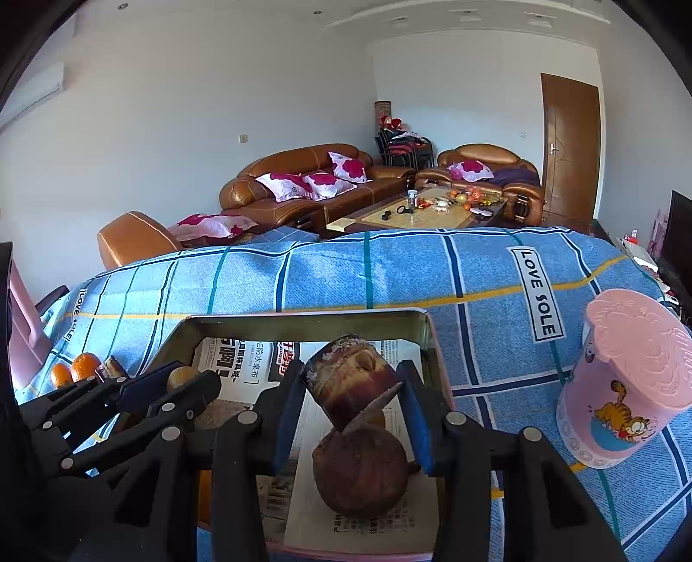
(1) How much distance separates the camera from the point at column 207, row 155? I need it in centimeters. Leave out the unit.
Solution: 193
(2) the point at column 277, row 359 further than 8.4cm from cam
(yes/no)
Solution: Yes.
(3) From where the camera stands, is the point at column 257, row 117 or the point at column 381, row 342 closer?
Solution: point at column 381, row 342
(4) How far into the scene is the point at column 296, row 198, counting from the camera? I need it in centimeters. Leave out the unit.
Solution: 197
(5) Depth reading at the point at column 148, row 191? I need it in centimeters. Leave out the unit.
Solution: 161
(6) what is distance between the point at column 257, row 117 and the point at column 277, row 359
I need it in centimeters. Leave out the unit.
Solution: 287
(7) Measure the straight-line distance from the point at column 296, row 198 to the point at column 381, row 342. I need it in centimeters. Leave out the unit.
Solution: 200
